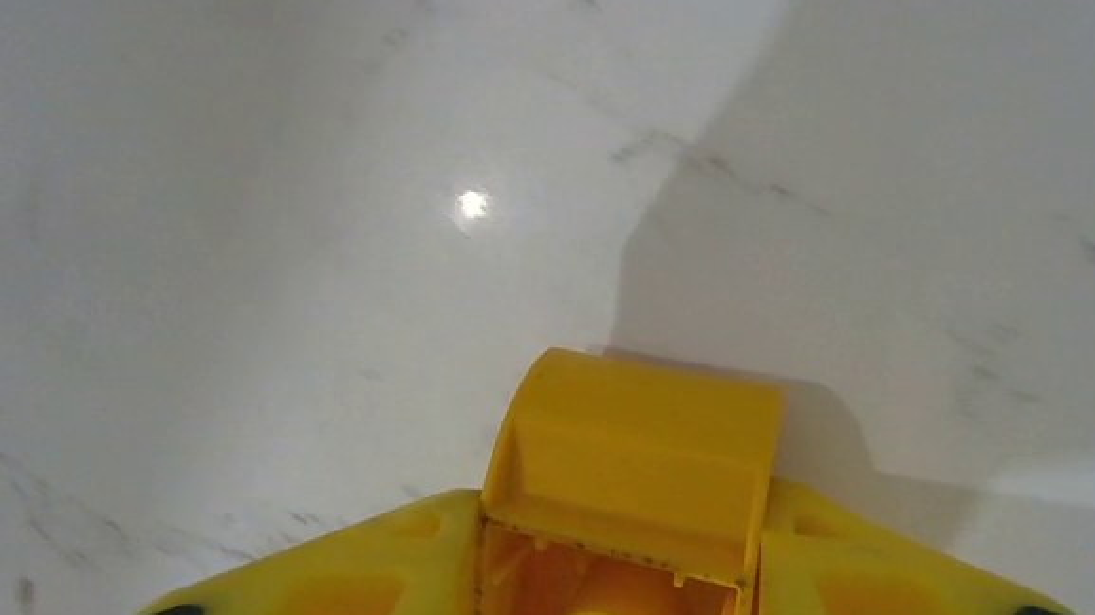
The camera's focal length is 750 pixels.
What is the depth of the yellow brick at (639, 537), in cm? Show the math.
Real span ≈ 3.0 cm
Edges: (487, 517), (757, 553)
Span in pixels = √((757 - 487)² + (553 - 517)²) = 272 px
Depth = focal length × real span / span in pixels = 750 × 3.0 / 272 = 8.3 cm
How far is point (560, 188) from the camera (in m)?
0.108
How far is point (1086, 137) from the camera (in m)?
0.088
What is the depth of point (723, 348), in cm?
10.1
